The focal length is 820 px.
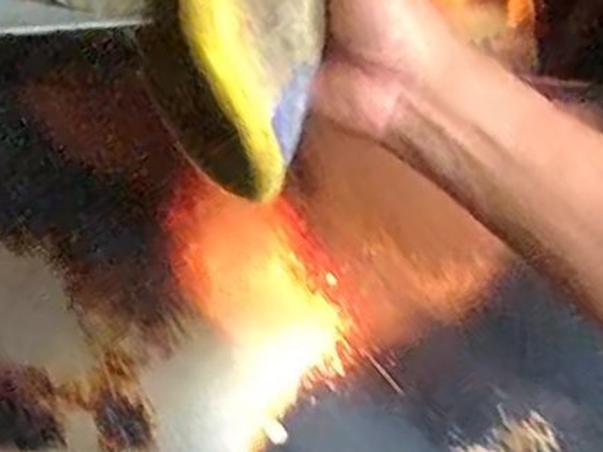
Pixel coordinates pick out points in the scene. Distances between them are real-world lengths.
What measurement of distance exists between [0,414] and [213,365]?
0.114m

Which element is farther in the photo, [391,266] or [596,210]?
[391,266]

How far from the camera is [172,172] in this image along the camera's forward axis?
1.565 ft

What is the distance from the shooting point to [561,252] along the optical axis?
37.7 cm

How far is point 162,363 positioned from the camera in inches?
17.29

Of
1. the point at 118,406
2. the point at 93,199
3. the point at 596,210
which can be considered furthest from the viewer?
the point at 93,199

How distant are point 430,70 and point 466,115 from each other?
26mm

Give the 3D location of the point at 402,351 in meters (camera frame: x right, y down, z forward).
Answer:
(0.054, 0.069, 0.461)

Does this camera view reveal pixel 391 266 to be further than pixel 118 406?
Yes

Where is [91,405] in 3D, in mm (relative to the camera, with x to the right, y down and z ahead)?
(-109, 94, 419)

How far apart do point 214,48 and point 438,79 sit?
0.340 ft

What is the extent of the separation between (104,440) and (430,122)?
22.5 cm

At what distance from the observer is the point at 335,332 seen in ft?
1.522

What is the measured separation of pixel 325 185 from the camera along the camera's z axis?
520 mm

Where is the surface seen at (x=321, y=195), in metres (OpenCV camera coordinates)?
(0.011, -0.019, 0.517)

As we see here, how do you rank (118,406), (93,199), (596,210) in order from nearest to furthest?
1. (596,210)
2. (118,406)
3. (93,199)

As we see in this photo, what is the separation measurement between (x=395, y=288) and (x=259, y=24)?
182 mm

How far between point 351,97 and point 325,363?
0.146m

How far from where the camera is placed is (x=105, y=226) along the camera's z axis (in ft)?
1.553

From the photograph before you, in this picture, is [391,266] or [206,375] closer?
[206,375]

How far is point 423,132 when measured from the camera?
39.1cm

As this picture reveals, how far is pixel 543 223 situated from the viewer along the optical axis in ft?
1.243

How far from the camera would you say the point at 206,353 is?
0.446 metres
